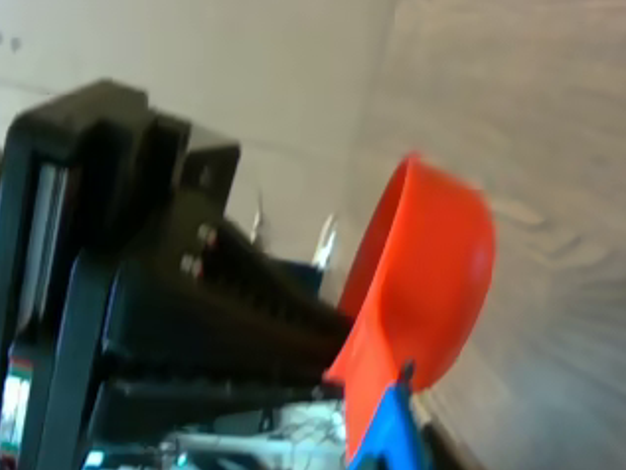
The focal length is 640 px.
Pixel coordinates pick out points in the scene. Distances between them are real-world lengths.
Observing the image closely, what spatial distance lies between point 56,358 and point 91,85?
0.225 feet

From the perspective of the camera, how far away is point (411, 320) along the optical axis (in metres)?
0.146

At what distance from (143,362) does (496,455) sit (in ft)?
1.180

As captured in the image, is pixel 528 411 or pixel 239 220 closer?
pixel 528 411

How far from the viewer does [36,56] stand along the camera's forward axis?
76.6 cm

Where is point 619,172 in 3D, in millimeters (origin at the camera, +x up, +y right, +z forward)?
(37, 184, 382)

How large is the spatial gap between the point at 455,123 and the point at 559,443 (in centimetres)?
31.8

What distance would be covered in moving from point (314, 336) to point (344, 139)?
0.719 metres

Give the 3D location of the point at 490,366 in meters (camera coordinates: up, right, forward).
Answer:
(-0.098, 0.133, 0.474)

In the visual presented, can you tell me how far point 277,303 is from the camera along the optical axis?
0.581 ft

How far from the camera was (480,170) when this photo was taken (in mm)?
541

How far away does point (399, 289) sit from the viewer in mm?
145

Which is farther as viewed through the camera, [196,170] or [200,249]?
[196,170]

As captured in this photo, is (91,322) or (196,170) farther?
(196,170)

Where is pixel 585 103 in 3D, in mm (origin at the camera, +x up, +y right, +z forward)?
(87, 182, 425)

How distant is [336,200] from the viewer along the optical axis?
0.885m

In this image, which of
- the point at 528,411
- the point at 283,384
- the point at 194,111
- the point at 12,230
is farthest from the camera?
the point at 194,111

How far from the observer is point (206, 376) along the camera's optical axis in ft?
0.525

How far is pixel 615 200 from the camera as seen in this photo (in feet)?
1.249

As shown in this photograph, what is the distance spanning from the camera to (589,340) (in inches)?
14.90

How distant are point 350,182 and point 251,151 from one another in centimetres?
13.8

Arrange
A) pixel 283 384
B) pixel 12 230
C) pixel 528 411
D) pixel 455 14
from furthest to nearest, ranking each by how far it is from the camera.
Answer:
pixel 455 14, pixel 528 411, pixel 283 384, pixel 12 230

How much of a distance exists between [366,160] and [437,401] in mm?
369
